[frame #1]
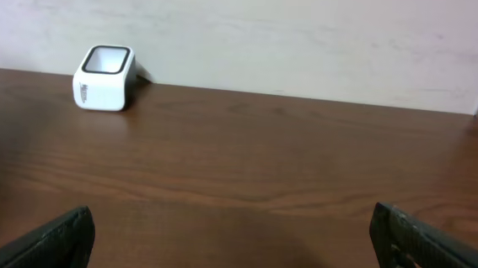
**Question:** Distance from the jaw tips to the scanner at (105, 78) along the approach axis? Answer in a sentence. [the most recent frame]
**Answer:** The forward distance from the fingertips along the gripper's axis to the scanner at (105, 78) is 14.8 inches.

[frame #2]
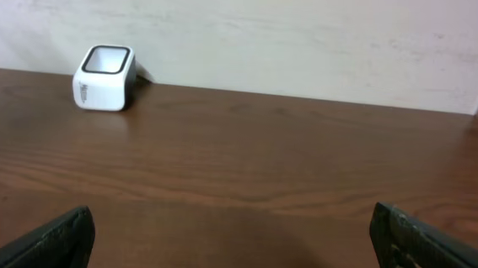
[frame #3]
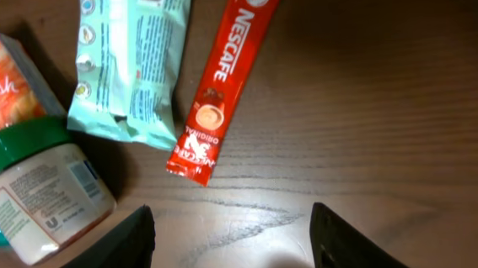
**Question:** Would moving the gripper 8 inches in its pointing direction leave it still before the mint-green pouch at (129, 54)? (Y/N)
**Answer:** N.

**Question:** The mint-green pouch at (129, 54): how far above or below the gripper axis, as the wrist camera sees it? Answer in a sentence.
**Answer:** The up/down move of the end effector in its own frame that lines it up with the mint-green pouch at (129, 54) is 1.6 inches up.

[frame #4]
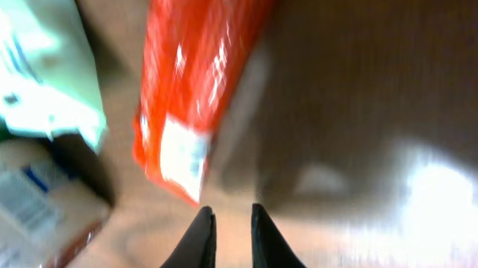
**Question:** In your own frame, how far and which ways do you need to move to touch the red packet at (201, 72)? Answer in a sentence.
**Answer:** Your fingertips get to the red packet at (201, 72) if you move the hand 0.2 inches left, 2.2 inches up and 0.2 inches back.

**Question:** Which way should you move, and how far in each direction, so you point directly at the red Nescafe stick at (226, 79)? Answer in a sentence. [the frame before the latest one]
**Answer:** Lining the jaws up with the red Nescafe stick at (226, 79) requires a translation of 0.1 inches left and 1.0 inches up.

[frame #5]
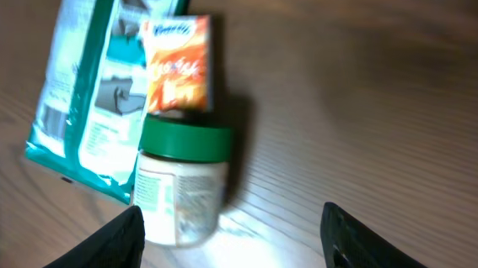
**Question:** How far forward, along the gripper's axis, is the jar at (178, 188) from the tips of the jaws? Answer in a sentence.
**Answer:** To be level with the jar at (178, 188), the gripper must still advance 2.9 inches.

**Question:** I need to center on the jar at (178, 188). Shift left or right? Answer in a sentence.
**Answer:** Compared with the jaws, the jar at (178, 188) is off to the left.

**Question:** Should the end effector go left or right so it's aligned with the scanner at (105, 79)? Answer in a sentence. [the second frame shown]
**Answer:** Relative to the gripper, the scanner at (105, 79) is on the left.

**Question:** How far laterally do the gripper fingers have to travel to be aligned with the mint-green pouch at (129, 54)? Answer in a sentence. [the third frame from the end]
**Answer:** Centering the tool tip on the mint-green pouch at (129, 54) calls for a sideways translation of 2.5 inches left.

